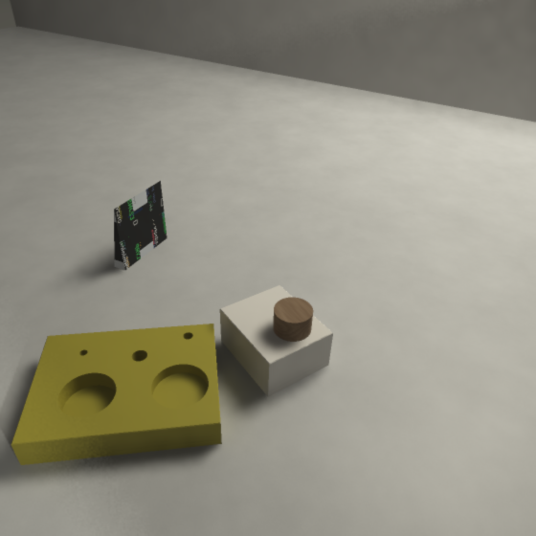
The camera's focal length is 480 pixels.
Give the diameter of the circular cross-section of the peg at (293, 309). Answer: About 2.9 cm
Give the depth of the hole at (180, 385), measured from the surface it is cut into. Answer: About 0.9 cm
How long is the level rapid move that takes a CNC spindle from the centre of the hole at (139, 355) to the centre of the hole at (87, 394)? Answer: About 4.6 cm
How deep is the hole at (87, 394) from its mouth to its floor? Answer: About 1.3 cm
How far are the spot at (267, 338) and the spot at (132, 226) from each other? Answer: About 19.9 cm
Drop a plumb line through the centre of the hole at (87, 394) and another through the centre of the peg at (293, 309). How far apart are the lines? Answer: About 15.2 cm
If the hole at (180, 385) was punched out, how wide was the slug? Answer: About 4.0 cm
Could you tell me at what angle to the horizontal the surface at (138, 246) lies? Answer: About 90 degrees
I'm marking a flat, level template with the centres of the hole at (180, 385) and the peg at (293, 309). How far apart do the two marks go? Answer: About 9.2 cm
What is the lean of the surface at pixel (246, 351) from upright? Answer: About 0 degrees
